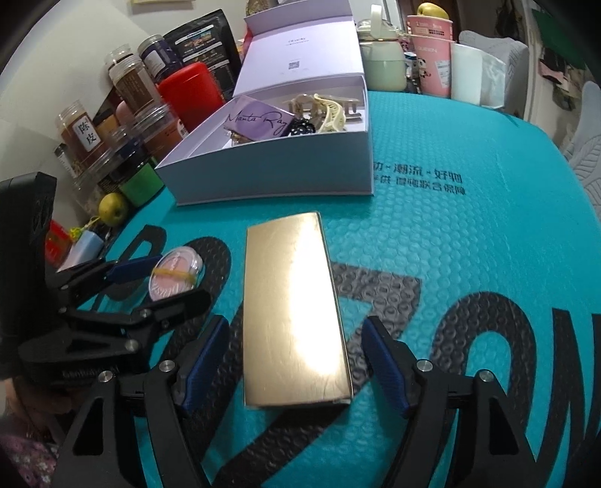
Q1. Distance of the flat gold case seen at (295,311) from the lens in mm?
A1. I'd say 99 millimetres.

Q2. ok so the spot at (270,329) and the spot at (227,142), which one is further away from the camera in this shot
A2. That would be the spot at (227,142).

Q3. I'd like the distance from the camera to the spot at (382,438). I need it in mm.
A3. About 84 millimetres from the camera.

Q4. The spot at (475,278) and the spot at (204,267): which is further from the camera?
A4. The farther one is the spot at (204,267).

